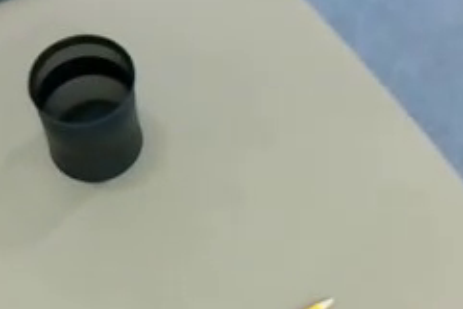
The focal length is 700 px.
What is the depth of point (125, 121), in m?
0.531
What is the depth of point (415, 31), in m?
1.748
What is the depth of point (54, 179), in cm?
59.7
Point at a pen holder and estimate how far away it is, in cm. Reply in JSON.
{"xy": [81, 83], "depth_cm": 56.7}
